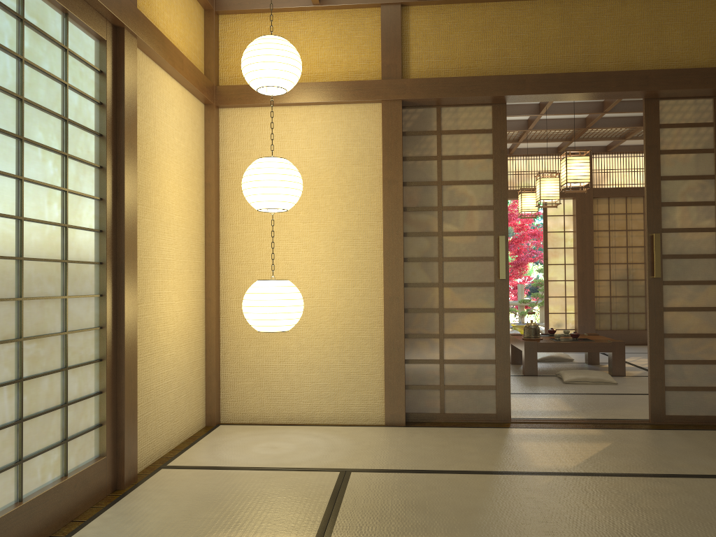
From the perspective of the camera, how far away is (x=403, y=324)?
4.22 meters

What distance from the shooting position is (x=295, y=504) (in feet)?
8.91

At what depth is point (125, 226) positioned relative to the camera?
118 inches

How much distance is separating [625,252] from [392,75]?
6424 millimetres

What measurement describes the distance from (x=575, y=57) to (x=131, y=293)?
3.24 metres

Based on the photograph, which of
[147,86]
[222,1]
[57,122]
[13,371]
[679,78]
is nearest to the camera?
[13,371]

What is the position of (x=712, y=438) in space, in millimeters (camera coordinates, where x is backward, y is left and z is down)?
(-3773, -2159, 1036)

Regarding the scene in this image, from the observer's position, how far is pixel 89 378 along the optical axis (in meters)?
2.79

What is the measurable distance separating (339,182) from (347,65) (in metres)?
0.82

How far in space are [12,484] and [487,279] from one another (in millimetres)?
3103

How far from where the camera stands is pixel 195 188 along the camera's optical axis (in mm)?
4128

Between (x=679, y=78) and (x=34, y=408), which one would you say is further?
(x=679, y=78)

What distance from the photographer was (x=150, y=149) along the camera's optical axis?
3423 mm

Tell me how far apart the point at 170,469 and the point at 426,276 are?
6.92 ft

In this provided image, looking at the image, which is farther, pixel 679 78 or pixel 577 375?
pixel 577 375

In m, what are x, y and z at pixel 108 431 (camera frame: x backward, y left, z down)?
(-2.90, 1.16, 0.76)

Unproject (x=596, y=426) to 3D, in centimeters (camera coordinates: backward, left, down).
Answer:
(-415, -160, 106)

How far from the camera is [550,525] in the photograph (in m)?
2.46

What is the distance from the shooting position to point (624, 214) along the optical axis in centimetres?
935

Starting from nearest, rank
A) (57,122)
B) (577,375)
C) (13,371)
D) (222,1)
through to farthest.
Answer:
(13,371), (57,122), (222,1), (577,375)

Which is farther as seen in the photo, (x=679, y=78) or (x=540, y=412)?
(x=540, y=412)

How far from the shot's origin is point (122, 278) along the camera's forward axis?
299cm

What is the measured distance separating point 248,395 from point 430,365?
1.30 m
